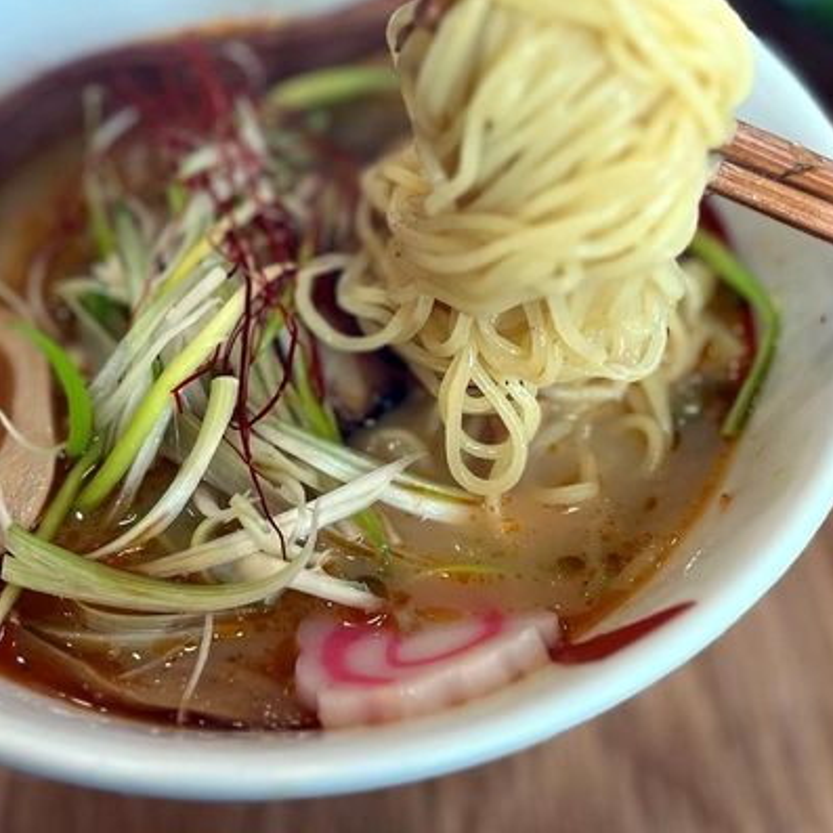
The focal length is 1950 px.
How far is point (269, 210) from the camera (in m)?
0.410
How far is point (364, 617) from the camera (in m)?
0.357
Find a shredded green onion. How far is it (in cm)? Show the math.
Location: (133, 586)
Edges: (3, 569), (284, 588)
Size in the image = √((284 - 3)² + (588 - 569)²) = 282 px
Real size ≈ 5.0 cm
Distance from the camera = focal length · real size / size in the image = 1950 · 5.0 / 282 = 34.6 cm
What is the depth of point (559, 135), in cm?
31.4
